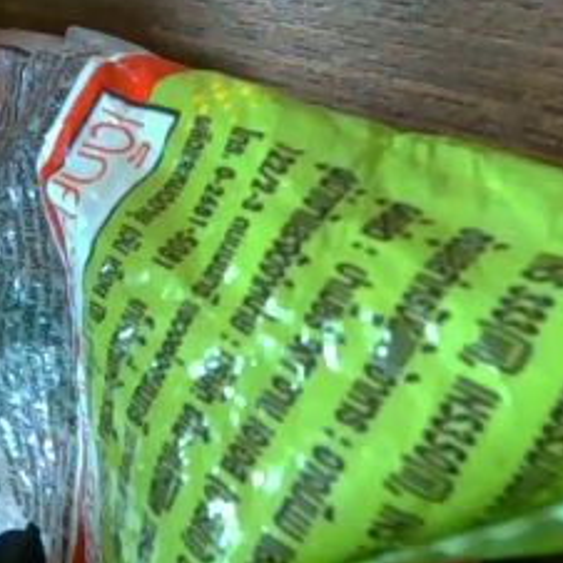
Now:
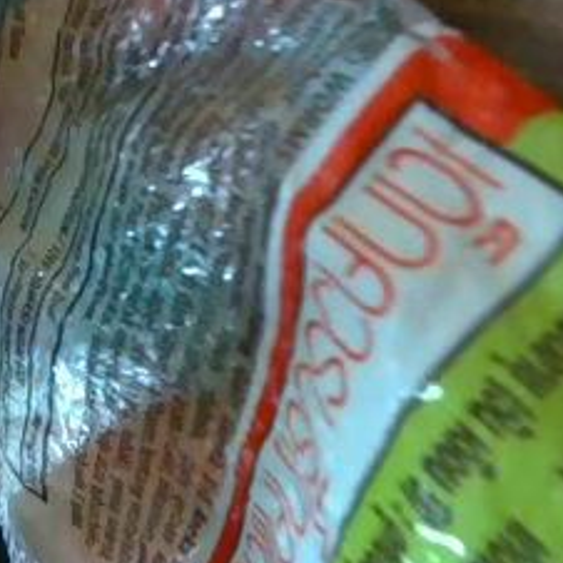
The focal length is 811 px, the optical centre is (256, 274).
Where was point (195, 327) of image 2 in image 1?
moved
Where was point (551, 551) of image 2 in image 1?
moved
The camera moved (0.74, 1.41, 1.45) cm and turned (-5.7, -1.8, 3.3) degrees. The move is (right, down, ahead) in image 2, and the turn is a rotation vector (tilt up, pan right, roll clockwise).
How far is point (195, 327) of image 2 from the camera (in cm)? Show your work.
Match in image 1: it moved, so can't triangulate
Estimated depth ≈ 7.5 cm
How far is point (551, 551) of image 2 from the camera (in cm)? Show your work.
Match in image 1: it moved, so can't triangulate
Estimated depth ≈ 5.3 cm
